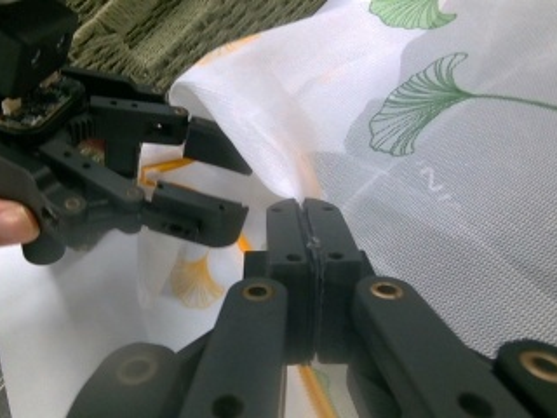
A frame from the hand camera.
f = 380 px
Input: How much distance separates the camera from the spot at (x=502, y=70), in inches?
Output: Approximately 9 in.
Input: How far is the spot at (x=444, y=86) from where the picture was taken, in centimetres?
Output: Approximately 24 cm.
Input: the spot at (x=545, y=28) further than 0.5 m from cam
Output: No.
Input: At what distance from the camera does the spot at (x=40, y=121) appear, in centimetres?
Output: Approximately 16 cm.
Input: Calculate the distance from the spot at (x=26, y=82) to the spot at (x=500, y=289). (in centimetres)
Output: Approximately 22 cm.
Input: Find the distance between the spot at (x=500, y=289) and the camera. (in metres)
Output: Approximately 0.17 m.
